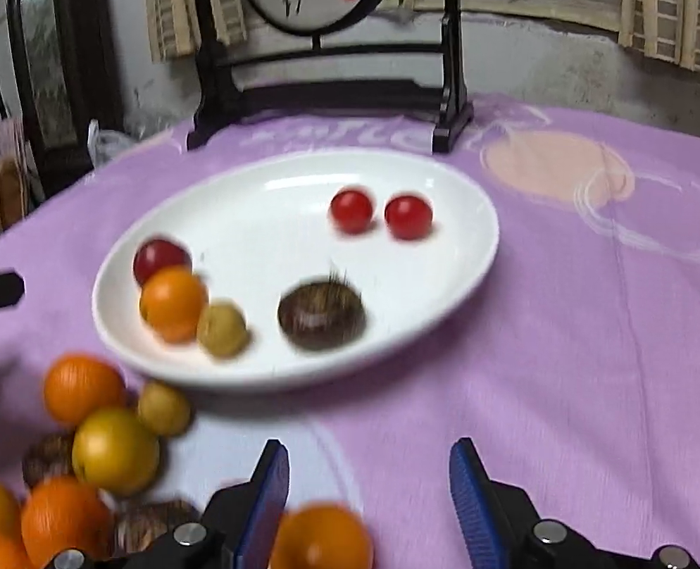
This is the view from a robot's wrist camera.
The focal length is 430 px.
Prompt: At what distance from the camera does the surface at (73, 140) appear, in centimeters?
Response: Close to 138.1 centimeters.

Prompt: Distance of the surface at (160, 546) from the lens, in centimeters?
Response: Depth: 6.5 centimeters.

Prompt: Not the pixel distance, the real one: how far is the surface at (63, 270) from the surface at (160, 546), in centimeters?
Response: approx 35.1 centimeters

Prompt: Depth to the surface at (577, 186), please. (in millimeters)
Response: Its depth is about 334 millimeters.

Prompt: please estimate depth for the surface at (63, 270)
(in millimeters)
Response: Roughly 329 millimeters from the viewpoint.

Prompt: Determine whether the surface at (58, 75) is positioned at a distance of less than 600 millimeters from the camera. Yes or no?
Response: no

